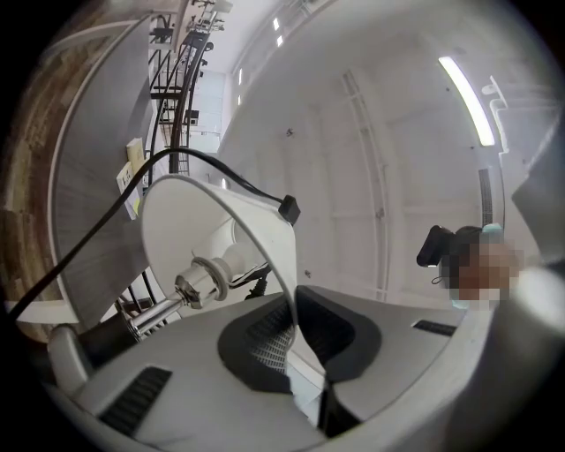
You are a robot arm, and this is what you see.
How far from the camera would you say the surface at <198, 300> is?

approx. 12.1 cm

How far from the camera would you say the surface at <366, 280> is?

approx. 215.6 cm

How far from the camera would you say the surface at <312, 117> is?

approx. 233.9 cm

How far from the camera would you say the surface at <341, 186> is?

approx. 228.5 cm

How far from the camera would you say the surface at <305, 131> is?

approx. 250.9 cm

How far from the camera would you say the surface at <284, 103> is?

approx. 264.3 cm

